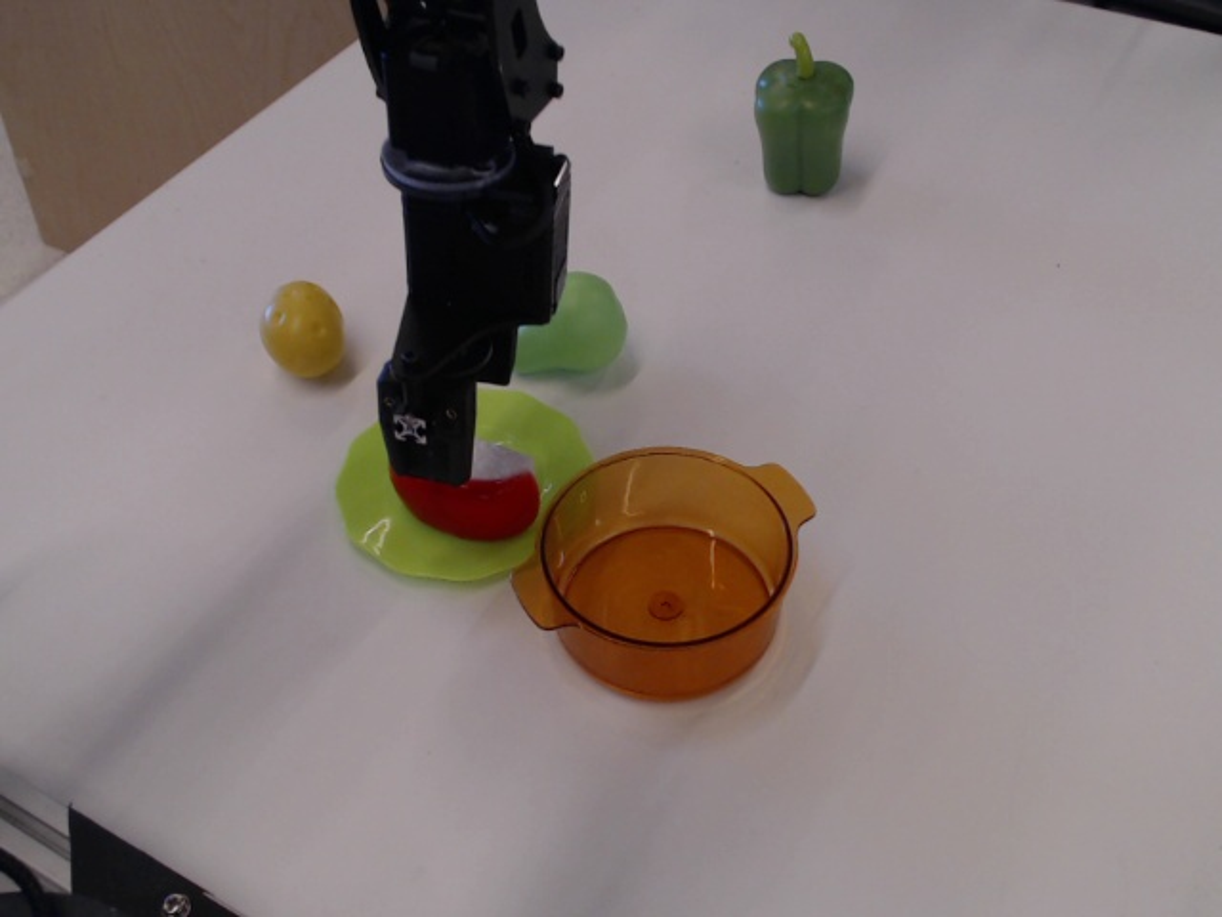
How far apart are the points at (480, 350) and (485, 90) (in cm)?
12.5
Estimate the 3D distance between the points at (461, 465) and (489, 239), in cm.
7.6
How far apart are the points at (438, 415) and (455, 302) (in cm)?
3.6
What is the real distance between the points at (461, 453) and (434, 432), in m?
0.012
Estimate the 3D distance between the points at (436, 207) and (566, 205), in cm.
4.2
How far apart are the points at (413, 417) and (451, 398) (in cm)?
1.3
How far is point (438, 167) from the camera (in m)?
0.341
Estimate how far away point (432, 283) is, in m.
0.366
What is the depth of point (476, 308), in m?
0.367
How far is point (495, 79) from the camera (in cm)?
33.0
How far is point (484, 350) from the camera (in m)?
0.435
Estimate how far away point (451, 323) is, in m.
0.360
